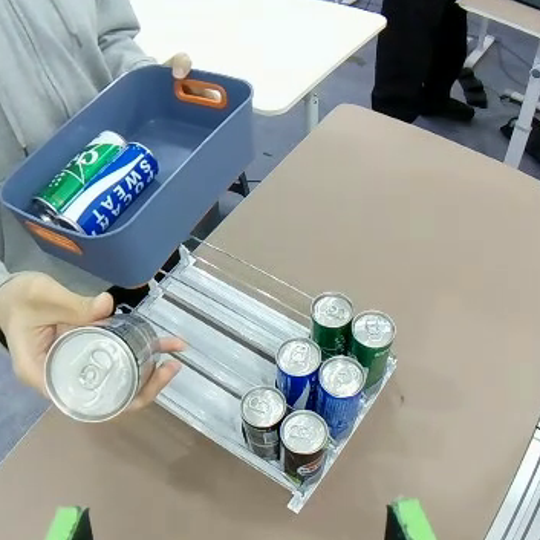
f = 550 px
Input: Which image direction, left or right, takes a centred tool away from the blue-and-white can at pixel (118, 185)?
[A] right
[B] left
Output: [A] right
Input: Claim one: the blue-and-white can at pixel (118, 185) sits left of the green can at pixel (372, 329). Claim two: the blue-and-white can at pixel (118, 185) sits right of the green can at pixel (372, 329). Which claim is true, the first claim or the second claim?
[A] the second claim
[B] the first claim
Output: [B] the first claim
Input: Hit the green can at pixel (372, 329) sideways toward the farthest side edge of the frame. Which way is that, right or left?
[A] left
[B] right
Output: [A] left
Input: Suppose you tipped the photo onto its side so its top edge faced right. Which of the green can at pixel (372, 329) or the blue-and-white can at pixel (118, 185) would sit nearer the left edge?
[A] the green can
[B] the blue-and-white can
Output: [A] the green can
